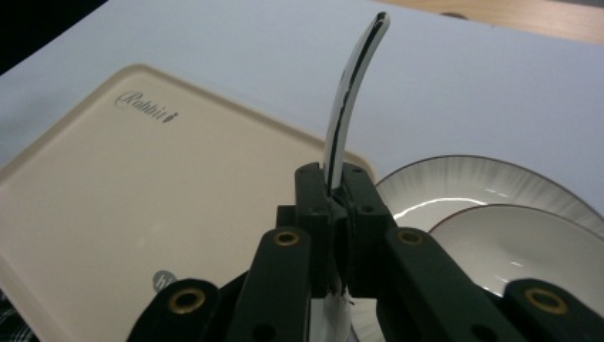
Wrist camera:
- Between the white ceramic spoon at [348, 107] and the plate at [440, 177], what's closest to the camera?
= white ceramic spoon
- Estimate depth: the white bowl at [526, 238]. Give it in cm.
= 17.8
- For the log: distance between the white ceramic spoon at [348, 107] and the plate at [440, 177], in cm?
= 17.8
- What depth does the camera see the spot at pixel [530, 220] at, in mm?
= 174
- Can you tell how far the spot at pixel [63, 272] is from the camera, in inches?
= 11.1
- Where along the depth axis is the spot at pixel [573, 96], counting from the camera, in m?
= 0.291
